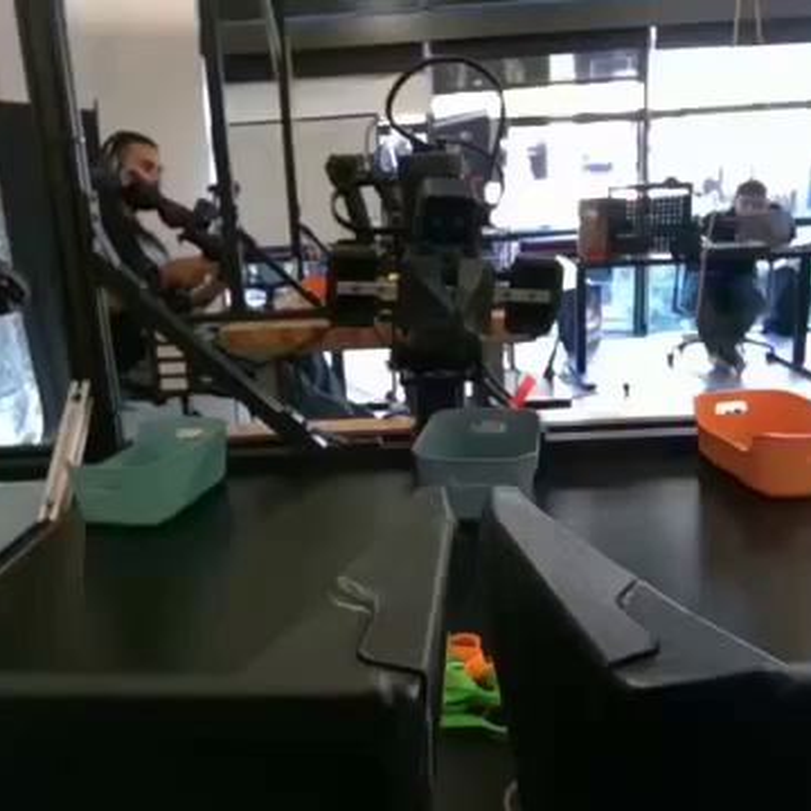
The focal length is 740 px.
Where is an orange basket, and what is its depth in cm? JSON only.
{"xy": [778, 440], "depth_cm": 60.8}
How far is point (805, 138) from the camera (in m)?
3.72
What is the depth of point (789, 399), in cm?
72.2
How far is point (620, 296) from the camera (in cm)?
375.9
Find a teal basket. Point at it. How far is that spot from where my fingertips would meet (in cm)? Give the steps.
Where the fingertips would meet: pixel (481, 532), depth ≈ 10.9 cm
Teal basket: pixel (147, 483), depth ≈ 62.7 cm
Ahead = object depth − fingertip depth = 62.7 − 10.9 = 51.8 cm
Right of the fingertips ≈ -23.3 cm
Down from the fingertips ≈ 4.7 cm
Distance = √(ahead² + right² + down²) = √(51.8² + (-23.3)² + 4.7²) = 57.0 cm
